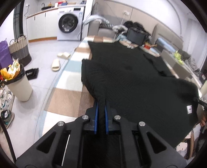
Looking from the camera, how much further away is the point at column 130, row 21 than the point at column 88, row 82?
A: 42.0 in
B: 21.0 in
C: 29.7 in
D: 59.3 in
D
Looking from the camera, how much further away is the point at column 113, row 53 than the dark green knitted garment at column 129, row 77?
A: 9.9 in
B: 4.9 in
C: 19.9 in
B
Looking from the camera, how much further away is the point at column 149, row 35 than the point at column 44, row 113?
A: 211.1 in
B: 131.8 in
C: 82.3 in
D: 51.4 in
D
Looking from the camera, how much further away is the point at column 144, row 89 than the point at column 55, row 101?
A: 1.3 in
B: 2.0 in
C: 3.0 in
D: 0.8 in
C
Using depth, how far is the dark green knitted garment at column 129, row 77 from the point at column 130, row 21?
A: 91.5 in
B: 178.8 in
A
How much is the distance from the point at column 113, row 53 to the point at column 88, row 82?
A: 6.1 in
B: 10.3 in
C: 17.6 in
B
